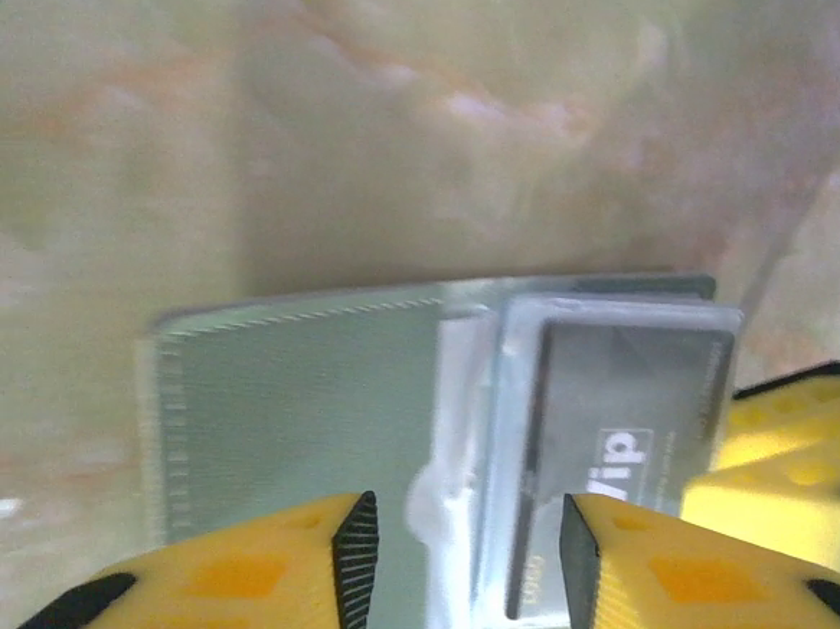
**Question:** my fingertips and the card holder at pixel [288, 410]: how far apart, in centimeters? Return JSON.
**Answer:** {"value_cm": 4.0}

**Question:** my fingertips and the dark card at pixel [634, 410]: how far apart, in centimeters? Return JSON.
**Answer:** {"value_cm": 7.0}

